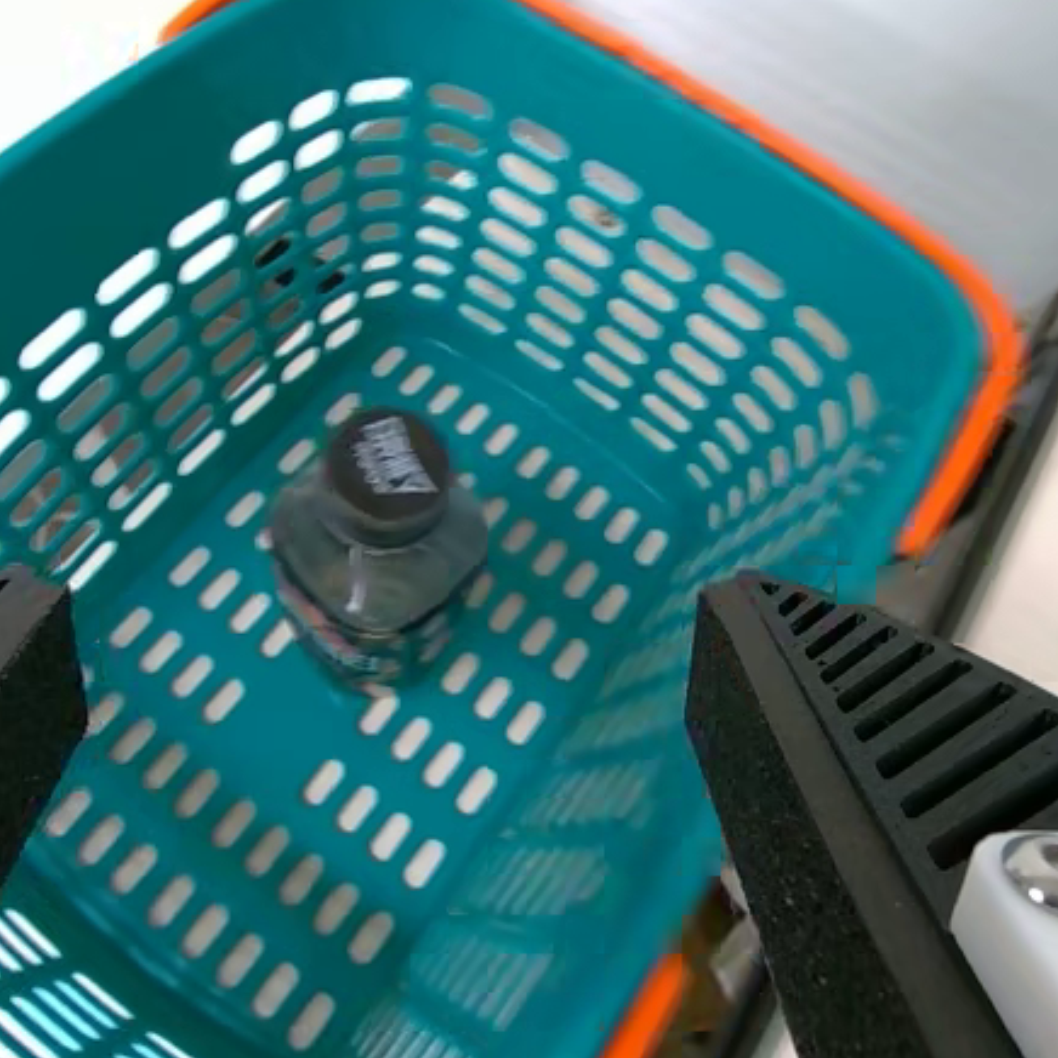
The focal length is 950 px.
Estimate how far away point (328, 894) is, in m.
0.382
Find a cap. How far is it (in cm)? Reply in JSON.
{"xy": [387, 459], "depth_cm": 27.8}
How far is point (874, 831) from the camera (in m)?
0.077
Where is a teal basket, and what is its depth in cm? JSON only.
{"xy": [382, 188], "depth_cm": 41.5}
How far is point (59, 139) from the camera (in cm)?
26.9
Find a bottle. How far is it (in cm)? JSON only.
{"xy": [377, 527], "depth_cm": 27.2}
